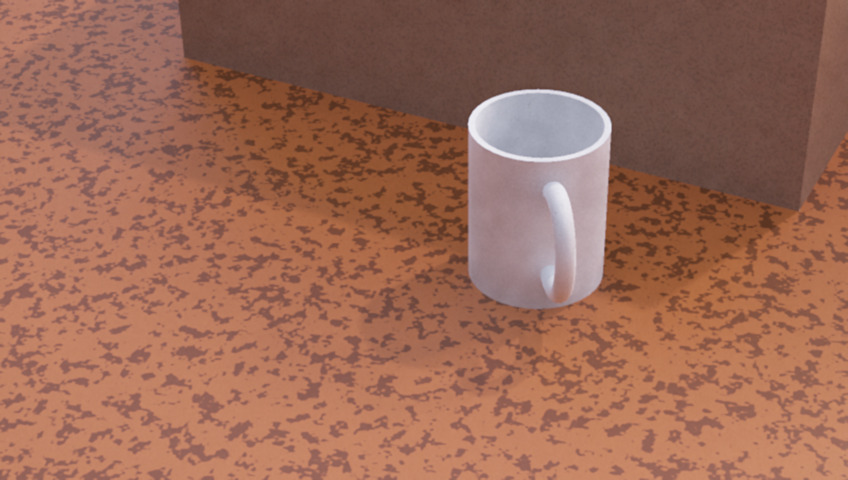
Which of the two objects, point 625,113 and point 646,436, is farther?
point 625,113

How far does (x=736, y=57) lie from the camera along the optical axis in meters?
0.871

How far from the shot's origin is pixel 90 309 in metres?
0.836

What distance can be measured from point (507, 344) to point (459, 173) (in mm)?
158

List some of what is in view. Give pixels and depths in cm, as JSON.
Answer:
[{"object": "mug", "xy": [537, 197], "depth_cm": 79.5}]

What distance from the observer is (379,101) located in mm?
1000

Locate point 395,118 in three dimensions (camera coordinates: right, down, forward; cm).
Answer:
(-1.7, -7.2, 99.0)

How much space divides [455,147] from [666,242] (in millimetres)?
148

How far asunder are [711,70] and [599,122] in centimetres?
9.4

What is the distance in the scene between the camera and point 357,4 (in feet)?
3.184

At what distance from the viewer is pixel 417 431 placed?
2.480ft

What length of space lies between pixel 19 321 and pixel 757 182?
0.395m

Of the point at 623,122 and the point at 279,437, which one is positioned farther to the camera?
the point at 623,122

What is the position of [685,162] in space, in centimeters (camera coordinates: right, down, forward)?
(14.4, -4.3, 91.9)

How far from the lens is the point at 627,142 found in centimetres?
93.1

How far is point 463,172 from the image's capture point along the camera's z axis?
0.939 metres

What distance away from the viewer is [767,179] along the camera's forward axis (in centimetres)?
90.0

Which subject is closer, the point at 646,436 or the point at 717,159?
the point at 646,436
